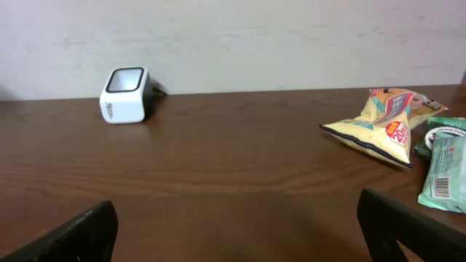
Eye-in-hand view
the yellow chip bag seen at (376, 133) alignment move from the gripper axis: right by 0.208 m, down by 0.074 m
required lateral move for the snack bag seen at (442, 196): right
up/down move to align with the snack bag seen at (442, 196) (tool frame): down by 0.114 m
